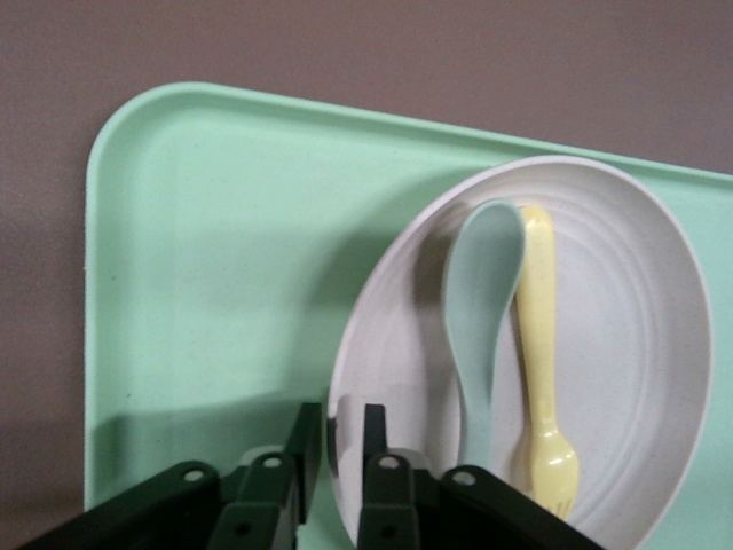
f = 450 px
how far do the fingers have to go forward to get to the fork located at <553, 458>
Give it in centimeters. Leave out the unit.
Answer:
2.8
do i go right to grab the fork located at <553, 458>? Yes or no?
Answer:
yes
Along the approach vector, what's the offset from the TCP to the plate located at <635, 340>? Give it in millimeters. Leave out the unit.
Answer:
47
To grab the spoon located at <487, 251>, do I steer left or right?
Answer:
right
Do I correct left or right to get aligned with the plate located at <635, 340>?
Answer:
right
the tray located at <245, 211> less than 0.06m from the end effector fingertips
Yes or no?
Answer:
no
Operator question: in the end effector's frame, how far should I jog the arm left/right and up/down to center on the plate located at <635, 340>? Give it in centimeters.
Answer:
right by 13.5; up by 3.0
